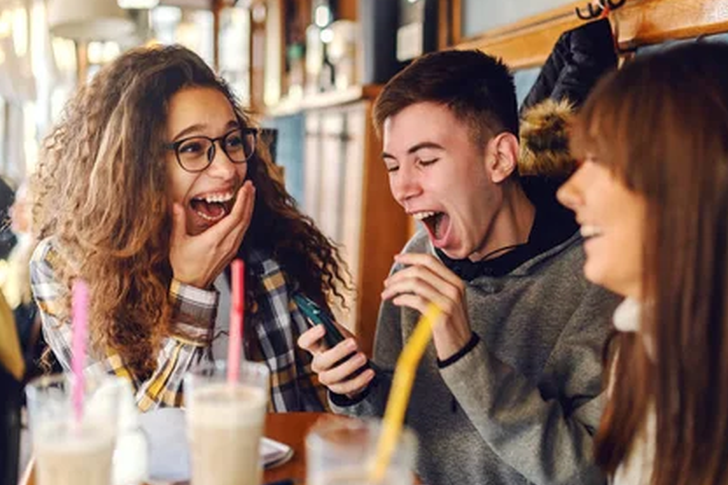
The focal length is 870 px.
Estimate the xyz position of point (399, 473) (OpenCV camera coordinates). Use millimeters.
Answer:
(33, 210, 786)

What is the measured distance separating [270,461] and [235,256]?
83 cm

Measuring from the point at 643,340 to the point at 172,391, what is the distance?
0.94 m

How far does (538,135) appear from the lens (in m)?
1.95

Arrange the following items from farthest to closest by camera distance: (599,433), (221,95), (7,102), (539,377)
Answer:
(7,102) > (221,95) > (539,377) > (599,433)

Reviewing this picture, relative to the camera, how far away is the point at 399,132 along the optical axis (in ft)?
5.94

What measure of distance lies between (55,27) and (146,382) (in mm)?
3398

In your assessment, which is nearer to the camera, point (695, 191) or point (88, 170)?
point (695, 191)

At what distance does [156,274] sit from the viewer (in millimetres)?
1884

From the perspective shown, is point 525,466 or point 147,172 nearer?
point 525,466

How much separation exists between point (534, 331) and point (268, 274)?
2.16 feet

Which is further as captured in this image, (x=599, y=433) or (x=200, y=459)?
(x=599, y=433)

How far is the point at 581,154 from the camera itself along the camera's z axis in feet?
3.64

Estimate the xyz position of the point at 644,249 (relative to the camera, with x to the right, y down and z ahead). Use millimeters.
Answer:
(333, 8, 1019)

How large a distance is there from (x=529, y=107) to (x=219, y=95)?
0.77m

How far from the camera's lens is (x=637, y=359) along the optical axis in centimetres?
109

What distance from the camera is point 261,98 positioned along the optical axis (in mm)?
9096

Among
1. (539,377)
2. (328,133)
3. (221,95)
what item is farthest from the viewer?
(328,133)

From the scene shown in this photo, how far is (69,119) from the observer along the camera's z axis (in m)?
2.09

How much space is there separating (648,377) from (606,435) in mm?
175

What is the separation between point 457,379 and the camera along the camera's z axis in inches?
53.0

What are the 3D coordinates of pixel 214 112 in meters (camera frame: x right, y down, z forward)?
(-0.33, -0.29, 1.93)

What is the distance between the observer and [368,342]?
4404 millimetres
